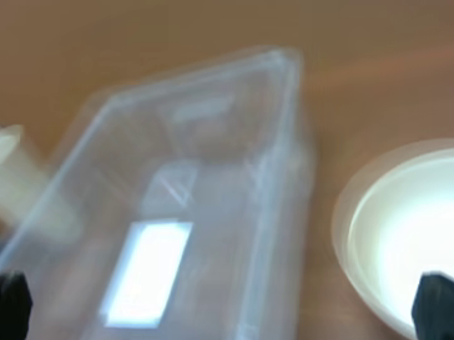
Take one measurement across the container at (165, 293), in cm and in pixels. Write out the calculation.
Real size ≈ 29.4 cm
Opposite edges: (31, 211), (304, 211)
Size in the image = 304 - 31 = 273 px
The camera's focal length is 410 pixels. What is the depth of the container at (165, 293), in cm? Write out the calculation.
Depth = focal length · real size / size in the image = 410 · 29.4 / 273 = 44.2 cm
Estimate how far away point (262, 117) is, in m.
0.502
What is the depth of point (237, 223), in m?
0.472
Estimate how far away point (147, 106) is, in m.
0.545
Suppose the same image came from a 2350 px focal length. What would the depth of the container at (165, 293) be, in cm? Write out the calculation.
Depth = focal length · real size / size in the image = 2350 · 29.4 / 273 = 253.1 cm
